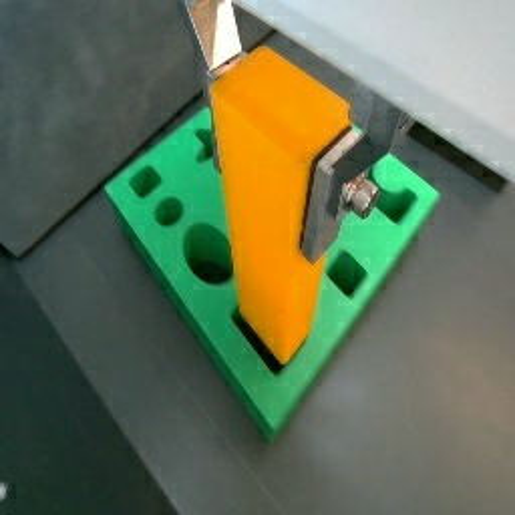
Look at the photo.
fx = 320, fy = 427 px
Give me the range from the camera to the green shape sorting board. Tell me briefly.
I'd say 29.8 centimetres.

